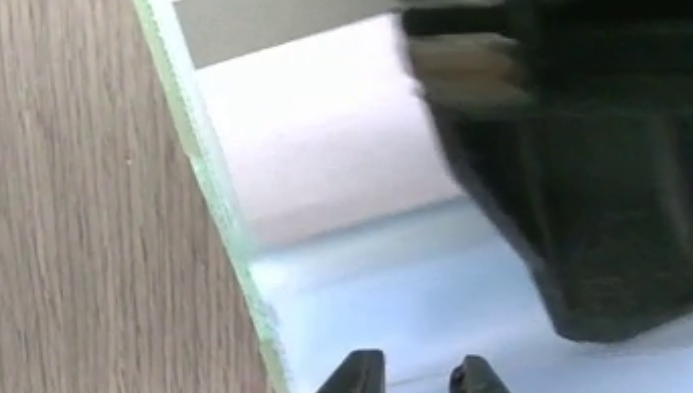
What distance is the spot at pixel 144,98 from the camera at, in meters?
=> 0.183 m from the camera.
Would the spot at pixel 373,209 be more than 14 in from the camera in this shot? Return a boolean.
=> false
